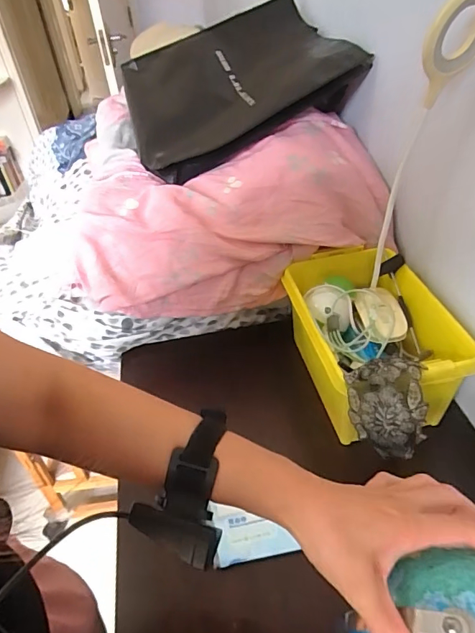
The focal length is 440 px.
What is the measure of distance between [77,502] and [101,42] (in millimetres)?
2062

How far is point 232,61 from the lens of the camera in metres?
0.890

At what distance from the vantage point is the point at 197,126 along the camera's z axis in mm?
868

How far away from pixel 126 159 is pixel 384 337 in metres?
0.593

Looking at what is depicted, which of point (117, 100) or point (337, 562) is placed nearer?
point (337, 562)

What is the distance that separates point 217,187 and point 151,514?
549 mm

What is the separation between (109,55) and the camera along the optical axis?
2.074 metres

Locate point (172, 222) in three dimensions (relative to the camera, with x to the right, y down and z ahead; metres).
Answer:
(-0.106, -0.152, 0.694)

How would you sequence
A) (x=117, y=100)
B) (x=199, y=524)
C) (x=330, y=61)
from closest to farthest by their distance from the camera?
(x=199, y=524) < (x=330, y=61) < (x=117, y=100)

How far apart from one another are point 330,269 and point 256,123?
0.299m

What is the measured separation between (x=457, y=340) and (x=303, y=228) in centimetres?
28.3

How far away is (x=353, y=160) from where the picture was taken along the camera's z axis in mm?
772

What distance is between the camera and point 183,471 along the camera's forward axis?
32.5cm

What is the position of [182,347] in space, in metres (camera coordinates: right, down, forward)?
(-0.111, 0.060, 0.869)

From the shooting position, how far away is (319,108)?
35.11 inches

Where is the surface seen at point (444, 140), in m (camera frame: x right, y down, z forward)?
(0.294, -0.252, 0.630)

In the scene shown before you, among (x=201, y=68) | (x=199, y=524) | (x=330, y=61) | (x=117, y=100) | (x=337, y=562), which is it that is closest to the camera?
(x=337, y=562)

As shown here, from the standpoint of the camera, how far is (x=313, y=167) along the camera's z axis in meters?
0.736

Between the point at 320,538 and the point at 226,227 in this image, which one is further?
the point at 226,227

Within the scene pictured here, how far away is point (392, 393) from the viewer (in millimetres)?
529

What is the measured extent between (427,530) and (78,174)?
3.756 feet

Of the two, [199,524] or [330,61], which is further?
[330,61]

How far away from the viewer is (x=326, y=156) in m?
0.760
